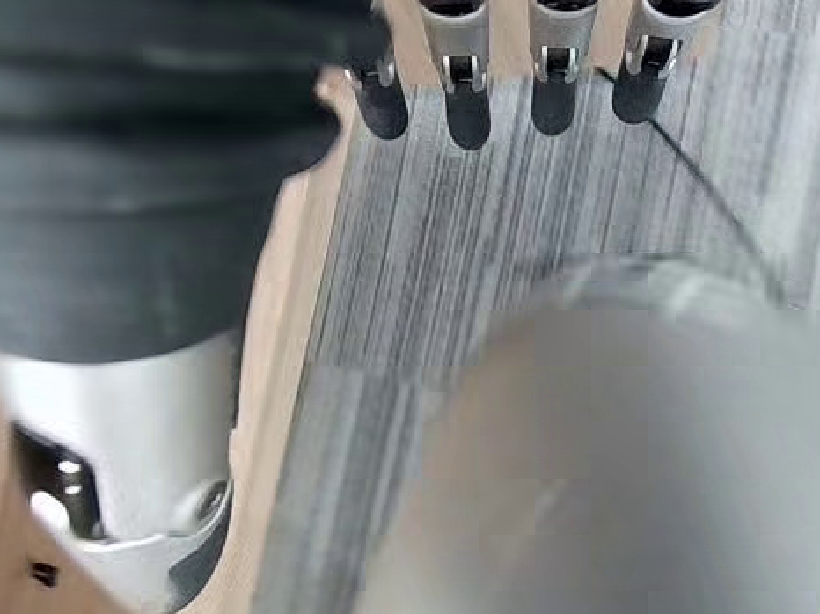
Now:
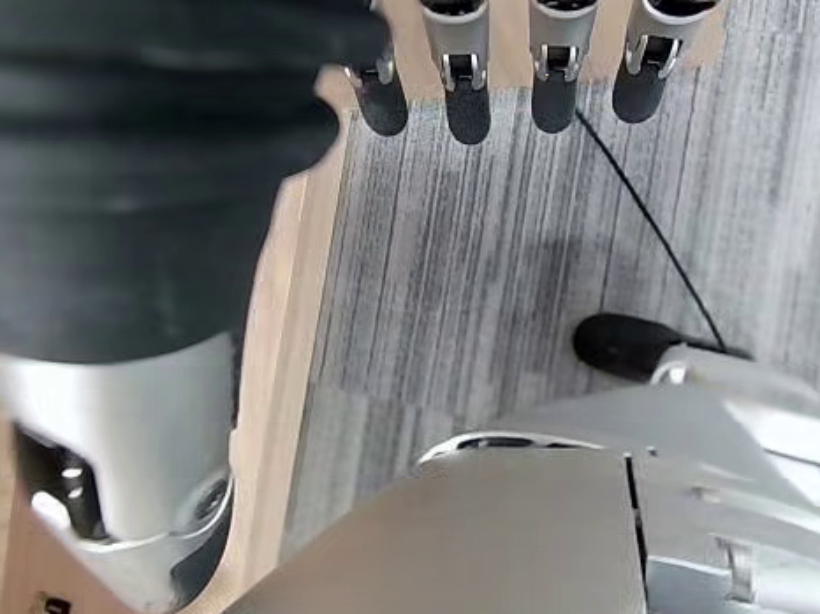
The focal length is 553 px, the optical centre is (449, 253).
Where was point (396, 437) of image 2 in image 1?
[390, 412]
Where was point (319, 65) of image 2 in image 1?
on the gripper
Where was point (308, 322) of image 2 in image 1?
[308, 299]
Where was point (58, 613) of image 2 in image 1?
[44, 577]
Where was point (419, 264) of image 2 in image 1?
[418, 246]
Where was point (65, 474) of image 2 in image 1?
on the gripper
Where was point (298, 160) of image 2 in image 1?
on the gripper
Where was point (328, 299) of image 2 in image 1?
[327, 278]
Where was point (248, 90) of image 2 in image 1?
on the gripper
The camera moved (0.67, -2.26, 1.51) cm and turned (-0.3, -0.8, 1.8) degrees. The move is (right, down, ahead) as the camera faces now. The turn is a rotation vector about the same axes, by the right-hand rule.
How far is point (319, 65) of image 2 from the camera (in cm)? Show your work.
In image 1: it moves with the camera, so can't triangulate
Estimated depth: about 6.5 cm
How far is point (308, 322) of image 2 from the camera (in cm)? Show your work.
In image 1: (308, 299)
Lens distortion: small
Corrected for the turn = (308, 299) rotated by (0.3, 0.8, -1.8) degrees = (318, 300)
Disparity in y = 300 - 322 = -22 px
Pixels from centre = 300 - 253 = 47 px
Depth = (focal length * move down - pixels from centre * move ahead) / disparity = (553 * (-2.26) - 47 * 1.51) / (-22) = (-1249.78 - 70.97) / (-22) = -1320.75 / (-22) = 60.0 cm
